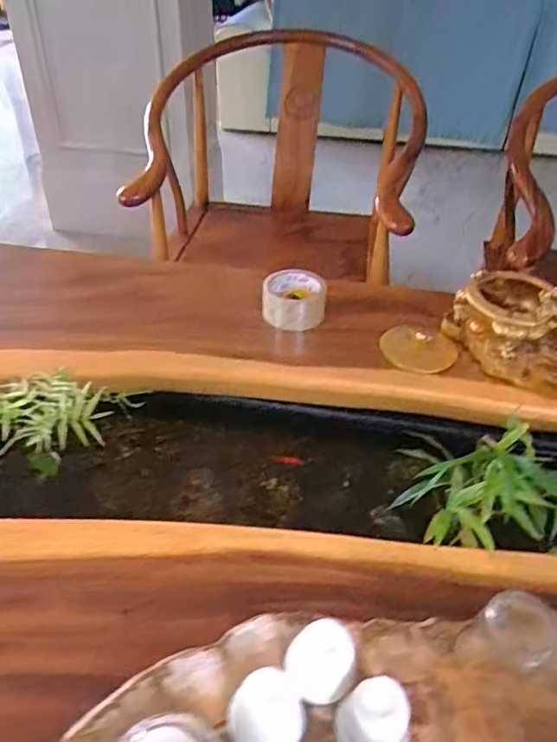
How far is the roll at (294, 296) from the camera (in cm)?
87.3
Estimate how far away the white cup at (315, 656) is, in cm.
42.0
